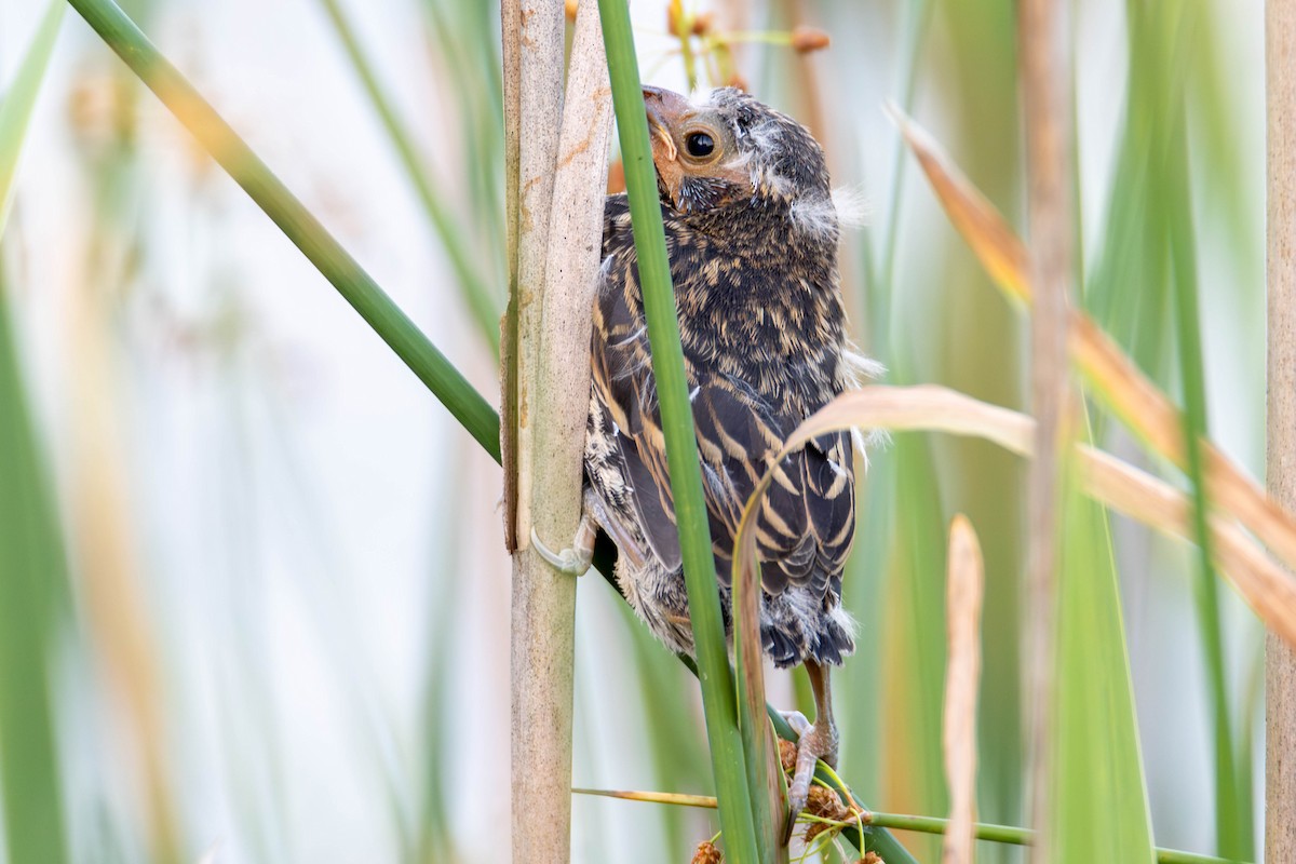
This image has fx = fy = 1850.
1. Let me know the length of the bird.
around 13.0cm
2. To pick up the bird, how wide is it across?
around 5.0cm
